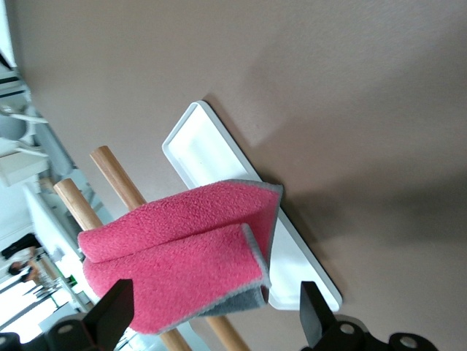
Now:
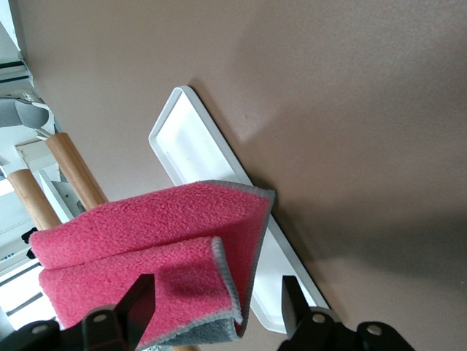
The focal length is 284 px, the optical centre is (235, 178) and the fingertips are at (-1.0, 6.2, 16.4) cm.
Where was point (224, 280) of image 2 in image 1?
[255, 256]
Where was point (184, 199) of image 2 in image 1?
[212, 196]
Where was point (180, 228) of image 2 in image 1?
[210, 220]
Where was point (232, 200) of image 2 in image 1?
[250, 195]
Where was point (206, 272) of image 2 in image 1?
[240, 250]
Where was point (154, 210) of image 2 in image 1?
[188, 206]
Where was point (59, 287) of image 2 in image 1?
[112, 274]
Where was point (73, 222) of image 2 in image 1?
[121, 220]
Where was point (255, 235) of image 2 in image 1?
[269, 222]
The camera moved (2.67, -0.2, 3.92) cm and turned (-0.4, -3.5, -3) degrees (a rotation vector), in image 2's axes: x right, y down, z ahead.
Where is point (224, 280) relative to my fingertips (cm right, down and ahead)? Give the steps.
Same point in image 1: (255, 256)
Lens distortion: small
Corrected for the turn = (255, 256) rotated by (0.4, 3.5, 3) degrees = (268, 256)
Shift in x = 268 - 224 = 44 px
Pixels from centre = 268 - 235 = 33 px
Depth = (focal length * move right - pixels from centre * move ahead) / shift = (284 * 2.67 - 33 * 3.92) / 44 = (758.28 - 129.36) / 44 = 628.92 / 44 = 14.3 cm
Right of the camera = (x - centre x) * depth / focal length = (224 - 235) * 14.3 / 284 = -0.6 cm
Down from the camera = (y - centre y) * depth / focal length = (280 - 178) * 14.3 / 284 = 5.1 cm
Offset = (right, down, depth) - fingertips = (-0.6, 5.1, 14.3) - (-1.0, 6.2, 16.4) = (0.4, -1.1, -2.1) cm
Between the fingers? maybe
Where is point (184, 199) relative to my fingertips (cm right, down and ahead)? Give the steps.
Same point in image 1: (212, 196)
Lens distortion: small
Corrected for the turn = (212, 196) rotated by (0.4, 3.5, 3) degrees = (229, 193)
Shift in x = 229 - 184 = 45 px
Pixels from centre = 229 - 235 = -6 px
Depth = (focal length * move right - pixels from centre * move ahead) / shift = (284 * 2.67 - (-6) * 3.92) / 45 = (758.28 - (-23.52)) / 45 = 781.8 / 45 = 17.4 cm
Right of the camera = (x - centre x) * depth / focal length = (184 - 235) * 17.4 / 284 = -3.1 cm
Down from the camera = (y - centre y) * depth / focal length = (199 - 178) * 17.4 / 284 = 1.3 cm
Offset = (right, down, depth) - fingertips = (-3.1, 1.3, 17.4) - (-1.0, 6.2, 16.4) = (-2.1, -4.9, 1.0) cm
Between the fingers? no
